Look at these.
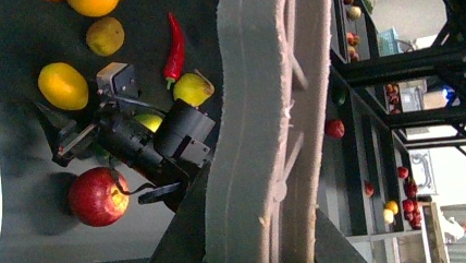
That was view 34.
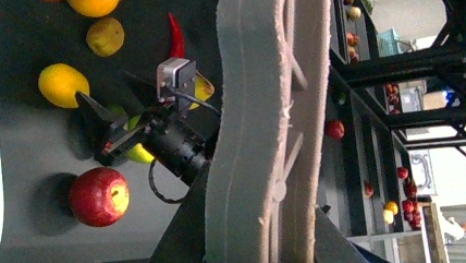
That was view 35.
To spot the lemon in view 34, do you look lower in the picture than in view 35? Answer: no
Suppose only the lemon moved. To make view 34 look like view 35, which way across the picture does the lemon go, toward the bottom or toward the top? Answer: toward the bottom
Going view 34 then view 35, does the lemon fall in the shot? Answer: yes
